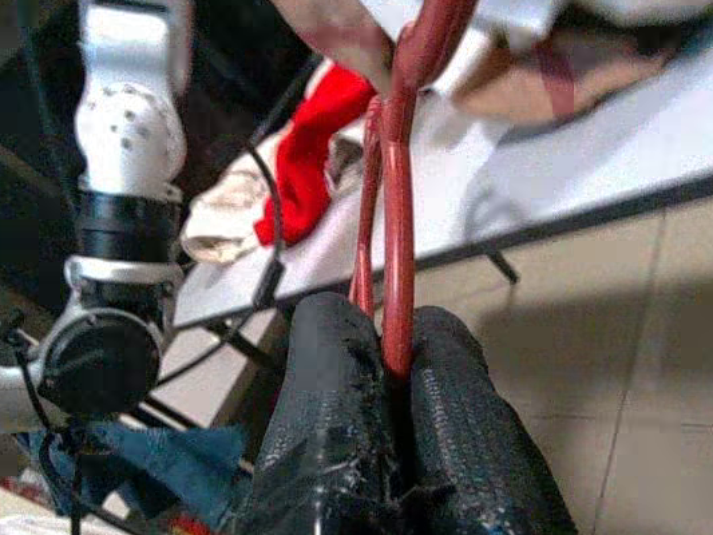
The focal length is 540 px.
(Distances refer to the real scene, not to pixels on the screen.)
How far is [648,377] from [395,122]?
41.22 inches

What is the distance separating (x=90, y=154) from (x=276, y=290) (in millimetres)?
266

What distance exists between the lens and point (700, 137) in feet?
0.80

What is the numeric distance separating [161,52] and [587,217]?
257mm

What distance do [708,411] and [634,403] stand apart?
11.4 centimetres

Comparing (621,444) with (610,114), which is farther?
(621,444)

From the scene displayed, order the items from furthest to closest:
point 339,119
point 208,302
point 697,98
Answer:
1. point 208,302
2. point 339,119
3. point 697,98

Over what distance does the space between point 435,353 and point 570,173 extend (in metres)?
0.25

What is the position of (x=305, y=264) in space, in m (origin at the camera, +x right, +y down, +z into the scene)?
(-0.051, -0.003, 0.536)

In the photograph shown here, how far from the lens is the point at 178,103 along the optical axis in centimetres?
33.6

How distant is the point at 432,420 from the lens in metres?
0.07

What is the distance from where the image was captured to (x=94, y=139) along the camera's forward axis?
313mm

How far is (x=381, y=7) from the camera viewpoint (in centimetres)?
32.9

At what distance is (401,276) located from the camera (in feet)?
0.25

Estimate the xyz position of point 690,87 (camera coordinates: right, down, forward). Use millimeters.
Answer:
(162, -87, 267)

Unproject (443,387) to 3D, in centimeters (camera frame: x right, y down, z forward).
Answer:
(1.1, 1.5, 6.9)

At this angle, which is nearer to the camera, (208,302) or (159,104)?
(159,104)

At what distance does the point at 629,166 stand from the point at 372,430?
0.826 ft

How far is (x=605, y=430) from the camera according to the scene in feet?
3.17

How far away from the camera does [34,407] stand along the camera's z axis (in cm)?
31.6

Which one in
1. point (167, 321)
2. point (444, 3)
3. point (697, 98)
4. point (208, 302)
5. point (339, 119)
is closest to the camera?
point (444, 3)

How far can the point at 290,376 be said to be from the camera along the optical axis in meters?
0.07
